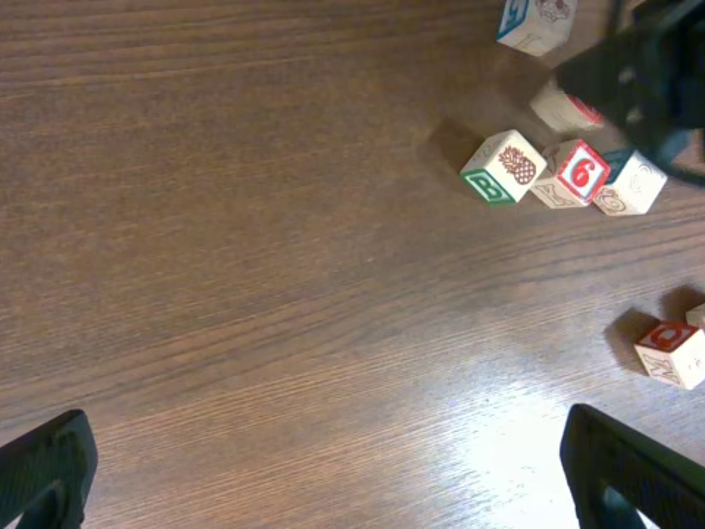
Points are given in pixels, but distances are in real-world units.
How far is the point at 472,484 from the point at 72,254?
27.7 cm

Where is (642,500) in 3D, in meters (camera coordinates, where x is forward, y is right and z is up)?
(0.074, 0.044, -0.036)

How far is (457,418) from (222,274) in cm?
17.3

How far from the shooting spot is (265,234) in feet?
0.879

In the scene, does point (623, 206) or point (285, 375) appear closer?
point (285, 375)

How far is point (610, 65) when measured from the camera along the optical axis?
9.05 inches

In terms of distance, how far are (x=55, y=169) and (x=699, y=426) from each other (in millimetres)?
462

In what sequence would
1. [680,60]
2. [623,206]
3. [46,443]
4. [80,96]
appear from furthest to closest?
[623,206] → [80,96] → [680,60] → [46,443]

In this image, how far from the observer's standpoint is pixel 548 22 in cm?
27.5

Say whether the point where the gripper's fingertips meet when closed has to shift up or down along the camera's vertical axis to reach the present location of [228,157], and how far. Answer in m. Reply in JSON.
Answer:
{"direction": "up", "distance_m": 0.093}

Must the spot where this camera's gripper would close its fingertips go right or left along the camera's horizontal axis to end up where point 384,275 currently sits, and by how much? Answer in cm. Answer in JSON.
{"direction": "right", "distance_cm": 2.4}

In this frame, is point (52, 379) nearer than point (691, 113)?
No

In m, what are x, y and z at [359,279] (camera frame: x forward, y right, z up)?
(0.284, 0.003, -0.009)

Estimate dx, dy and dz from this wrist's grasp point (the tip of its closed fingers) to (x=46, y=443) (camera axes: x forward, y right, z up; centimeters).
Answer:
(-1.7, -4.7, 0.4)

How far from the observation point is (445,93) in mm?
294

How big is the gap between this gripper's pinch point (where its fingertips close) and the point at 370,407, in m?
0.203

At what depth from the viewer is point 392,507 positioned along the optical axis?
11.71 inches

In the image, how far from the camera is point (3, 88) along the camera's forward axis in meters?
0.229

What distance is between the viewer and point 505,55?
305mm

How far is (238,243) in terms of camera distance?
264 millimetres

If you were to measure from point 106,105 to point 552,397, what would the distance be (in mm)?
326

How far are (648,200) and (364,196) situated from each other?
0.177 meters

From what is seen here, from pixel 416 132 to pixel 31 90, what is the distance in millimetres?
209

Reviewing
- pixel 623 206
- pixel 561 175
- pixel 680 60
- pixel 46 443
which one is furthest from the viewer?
pixel 623 206

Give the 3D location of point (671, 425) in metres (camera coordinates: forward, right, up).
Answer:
(0.355, 0.233, -0.118)

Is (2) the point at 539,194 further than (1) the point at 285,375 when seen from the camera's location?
Yes

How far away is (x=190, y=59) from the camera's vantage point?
25.3 cm
